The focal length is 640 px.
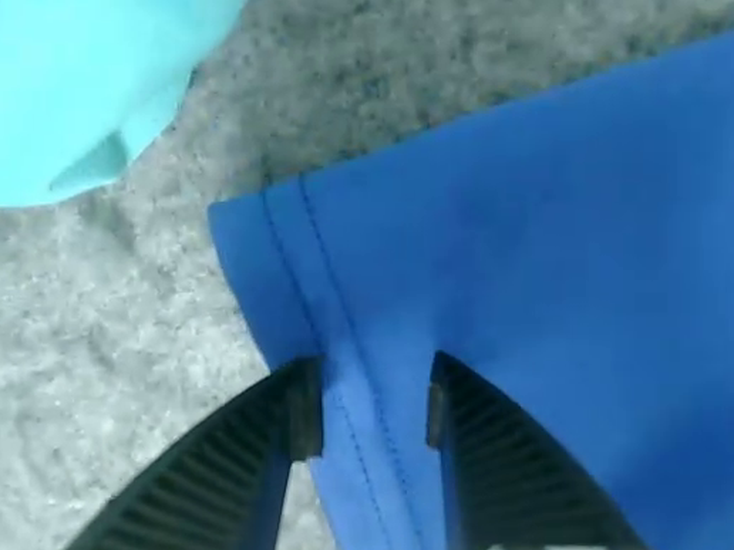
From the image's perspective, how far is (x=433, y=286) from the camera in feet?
0.40

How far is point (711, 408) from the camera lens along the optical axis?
5.15 inches

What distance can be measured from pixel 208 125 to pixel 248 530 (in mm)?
73

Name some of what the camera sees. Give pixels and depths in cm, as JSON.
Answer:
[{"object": "blue shirt", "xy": [589, 243], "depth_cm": 12.0}]

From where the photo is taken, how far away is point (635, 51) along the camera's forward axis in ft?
0.39

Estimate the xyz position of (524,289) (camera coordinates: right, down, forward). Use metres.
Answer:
(0.030, 0.003, 0.122)

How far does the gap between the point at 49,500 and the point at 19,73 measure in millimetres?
98

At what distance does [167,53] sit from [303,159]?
3.5cm

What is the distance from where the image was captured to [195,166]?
12.4 cm

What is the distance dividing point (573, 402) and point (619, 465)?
17 millimetres

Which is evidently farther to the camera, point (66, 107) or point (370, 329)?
point (370, 329)

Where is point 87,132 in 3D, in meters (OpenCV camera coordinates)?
(-0.045, -0.023, 0.103)

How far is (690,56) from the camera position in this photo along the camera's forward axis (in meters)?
0.12

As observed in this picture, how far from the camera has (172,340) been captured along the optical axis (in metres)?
0.13

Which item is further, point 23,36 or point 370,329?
point 370,329

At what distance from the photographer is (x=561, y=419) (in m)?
0.13

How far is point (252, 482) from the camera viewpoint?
0.312 feet
